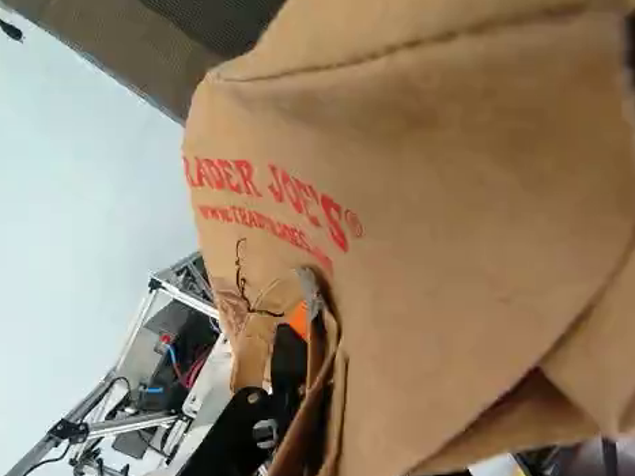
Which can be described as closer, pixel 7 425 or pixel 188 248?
pixel 188 248

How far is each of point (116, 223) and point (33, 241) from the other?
1.119ft

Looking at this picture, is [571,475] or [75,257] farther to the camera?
[75,257]

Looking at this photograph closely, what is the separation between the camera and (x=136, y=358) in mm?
750

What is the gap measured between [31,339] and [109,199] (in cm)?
70.0

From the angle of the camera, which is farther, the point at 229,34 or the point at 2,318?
the point at 2,318

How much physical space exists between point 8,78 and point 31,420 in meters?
1.390

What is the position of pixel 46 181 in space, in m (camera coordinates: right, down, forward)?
(-0.986, -0.203, 1.207)

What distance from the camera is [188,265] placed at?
0.740 m

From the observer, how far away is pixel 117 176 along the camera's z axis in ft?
3.933

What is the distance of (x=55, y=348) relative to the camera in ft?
4.326

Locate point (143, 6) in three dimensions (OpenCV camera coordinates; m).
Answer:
(-0.256, -0.341, 0.501)

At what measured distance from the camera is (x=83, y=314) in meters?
1.291

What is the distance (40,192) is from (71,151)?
20.2 centimetres

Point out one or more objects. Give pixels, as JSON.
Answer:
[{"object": "bag", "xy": [448, 178]}]

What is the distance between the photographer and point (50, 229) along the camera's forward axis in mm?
1237

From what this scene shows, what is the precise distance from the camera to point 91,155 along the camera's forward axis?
1.188 meters

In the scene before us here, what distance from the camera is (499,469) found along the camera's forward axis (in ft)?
4.453
